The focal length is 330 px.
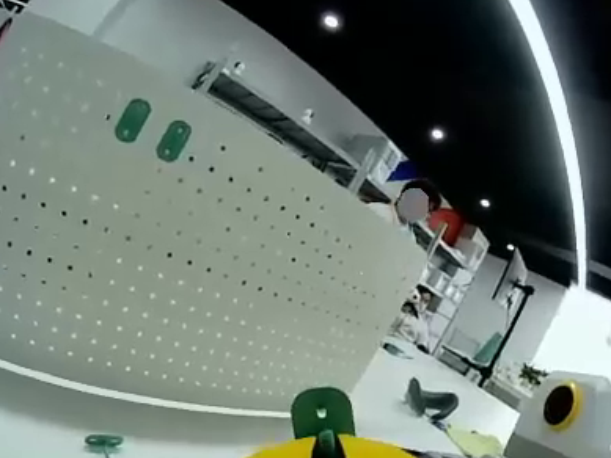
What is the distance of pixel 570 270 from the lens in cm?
422.4

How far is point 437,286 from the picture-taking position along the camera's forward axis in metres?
3.976

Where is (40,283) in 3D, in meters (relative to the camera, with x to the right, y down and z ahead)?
(-0.284, 0.043, 0.267)

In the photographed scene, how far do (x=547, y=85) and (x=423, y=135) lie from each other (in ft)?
7.244

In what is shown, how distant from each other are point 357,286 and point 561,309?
5.599 metres

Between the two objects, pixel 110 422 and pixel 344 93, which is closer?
pixel 110 422

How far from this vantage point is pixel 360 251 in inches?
19.57

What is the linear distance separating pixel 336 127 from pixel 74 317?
324.4 centimetres

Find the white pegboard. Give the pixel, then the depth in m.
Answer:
(156,275), 0.342 m

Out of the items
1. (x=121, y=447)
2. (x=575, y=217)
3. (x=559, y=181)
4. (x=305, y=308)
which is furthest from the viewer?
(x=559, y=181)

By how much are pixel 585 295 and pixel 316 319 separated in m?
5.840

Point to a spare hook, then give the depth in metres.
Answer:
(104, 446), 0.240 metres

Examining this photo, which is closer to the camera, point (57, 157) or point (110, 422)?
point (57, 157)

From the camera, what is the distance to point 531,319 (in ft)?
14.386

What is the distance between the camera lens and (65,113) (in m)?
0.249

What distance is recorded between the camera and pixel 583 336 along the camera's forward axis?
372.9 centimetres

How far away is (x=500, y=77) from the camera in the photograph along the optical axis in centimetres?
225.7

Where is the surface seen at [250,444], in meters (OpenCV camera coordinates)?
(-0.081, 0.295, 0.386)

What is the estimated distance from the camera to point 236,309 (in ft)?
1.338
